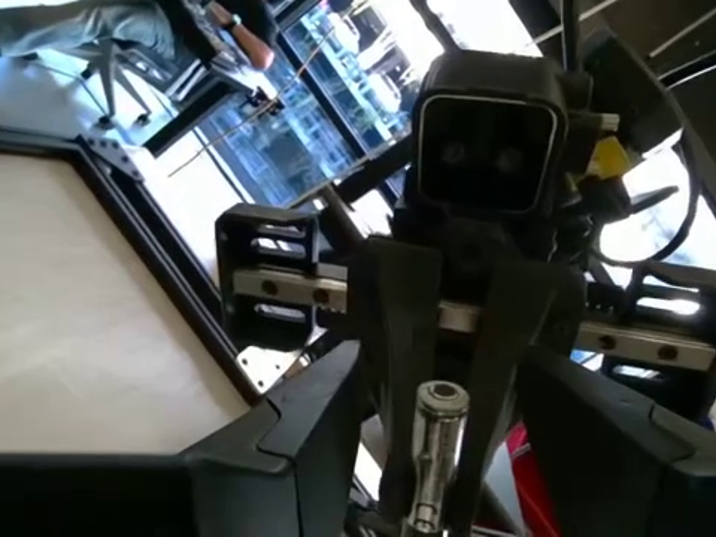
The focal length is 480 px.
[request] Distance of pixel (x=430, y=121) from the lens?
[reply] 6.2 in
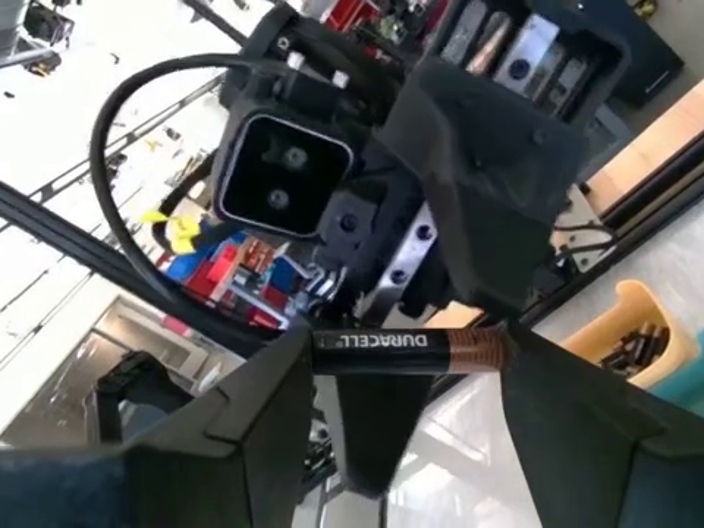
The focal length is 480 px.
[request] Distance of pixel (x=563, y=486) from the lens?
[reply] 3.0 in
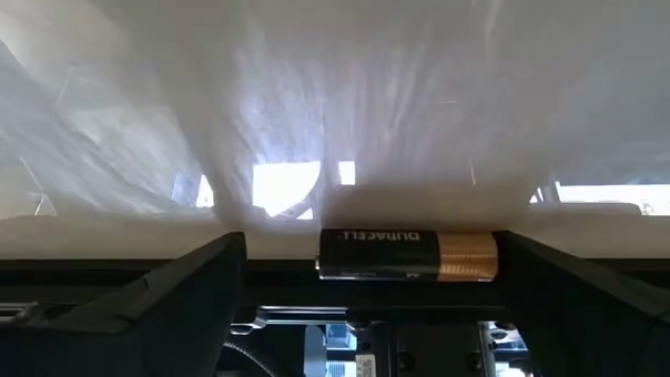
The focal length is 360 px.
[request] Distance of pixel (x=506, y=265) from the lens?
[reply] 3.9 in
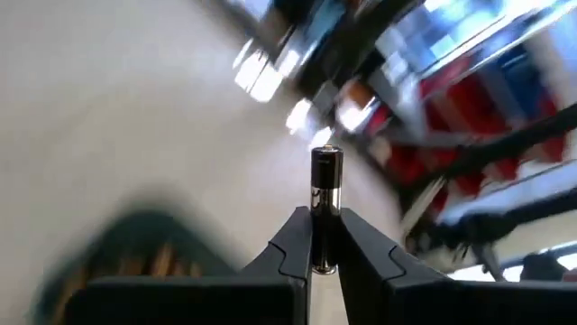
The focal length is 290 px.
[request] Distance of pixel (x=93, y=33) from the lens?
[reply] 12.0 in
